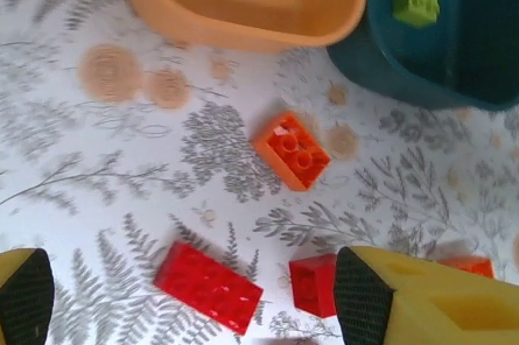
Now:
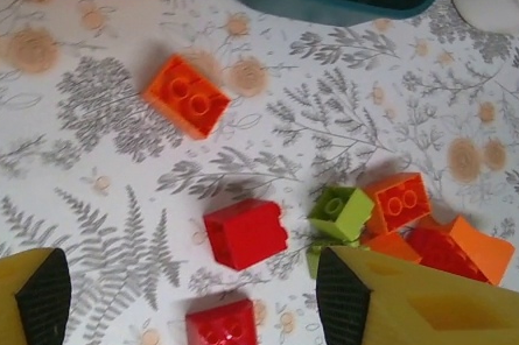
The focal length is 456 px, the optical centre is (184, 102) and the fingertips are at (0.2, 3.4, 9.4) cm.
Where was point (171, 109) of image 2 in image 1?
[280, 159]
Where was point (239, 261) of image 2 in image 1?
[323, 309]
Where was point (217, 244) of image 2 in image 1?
[301, 290]
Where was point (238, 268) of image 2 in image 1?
[321, 316]
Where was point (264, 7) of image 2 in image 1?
[363, 81]
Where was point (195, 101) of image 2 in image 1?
[300, 156]
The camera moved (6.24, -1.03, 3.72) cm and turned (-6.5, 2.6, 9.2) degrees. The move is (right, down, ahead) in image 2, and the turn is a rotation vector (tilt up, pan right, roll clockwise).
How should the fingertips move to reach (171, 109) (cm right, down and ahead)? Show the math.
Same point in image 1: (280, 159)
Lens distortion: small
Without the rotation = (280, 159) rotated by (6.5, -2.6, -9.2) degrees = (262, 93)
Disparity in x = 262 − 171 = 91 px
Pixels from centre = 262 − 184 = 78 px
Depth = (focal length × move right − pixels from centre × move ahead) ÷ disparity = (456 × 6.24 − 78 × 3.72) ÷ 91 = (2845.44 − 290.16) ÷ 91 = 2555.28 ÷ 91 = 28.1 cm
Right of the camera = (x − centre x) × depth ÷ focal length = (171 − 184) × 28.1 ÷ 456 = -0.8 cm
Down from the camera = (y − centre y) × depth ÷ focal length = (109 − 102) × 28.1 ÷ 456 = 0.4 cm
From the fingertips = (right, down, depth) − fingertips = (-0.8, 0.4, 28.1) − (0.2, 3.4, 9.4) = (-1.0, -3.0, 18.7) cm
Would the fingertips close on that exact spot? no
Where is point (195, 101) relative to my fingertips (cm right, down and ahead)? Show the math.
Same point in image 1: (300, 156)
Lens distortion: small
Without the rotation = (300, 156) rotated by (6.5, -2.6, -9.2) degrees = (281, 87)
Disparity in x = 281 − 195 = 86 px
Pixels from centre = 281 − 184 = 97 px
Depth = (focal length × move right − pixels from centre × move ahead) ÷ disparity = (456 × 6.24 − 97 × 3.72) ÷ 86 = (2845.44 − 360.84) ÷ 86 = 2484.6 ÷ 86 = 28.9 cm
Right of the camera = (x − centre x) × depth ÷ focal length = (195 − 184) × 28.9 ÷ 456 = 0.7 cm
Down from the camera = (y − centre y) × depth ÷ focal length = (101 − 102) × 28.9 ÷ 456 = -0.1 cm
From the fingertips = (right, down, depth) − fingertips = (0.7, -0.1, 28.9) − (0.2, 3.4, 9.4) = (0.5, -3.5, 19.5) cm
Would the fingertips close on that exact spot? no
